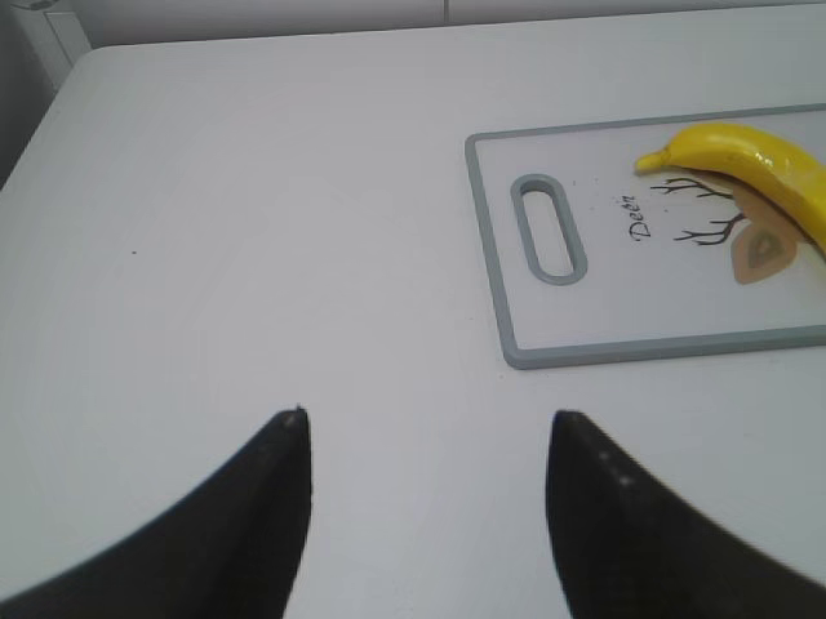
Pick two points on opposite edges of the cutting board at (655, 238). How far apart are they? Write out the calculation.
True span ≈ 21.3 cm
Edge pixels: (485, 253), (794, 226)
Span in pixels = √((794 - 485)² + (253 - 226)²) = 310 px
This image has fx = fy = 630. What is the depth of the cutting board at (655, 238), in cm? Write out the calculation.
Distance = focal length · true span / span in pixels = 630 · 21.3 / 310 = 43.3 cm
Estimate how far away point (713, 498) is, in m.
0.332
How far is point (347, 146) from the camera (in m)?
0.534
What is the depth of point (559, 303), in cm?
41.0
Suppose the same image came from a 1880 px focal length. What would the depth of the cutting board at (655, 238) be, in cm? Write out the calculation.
Distance = focal length · true span / span in pixels = 1880 · 21.3 / 310 = 129.2 cm
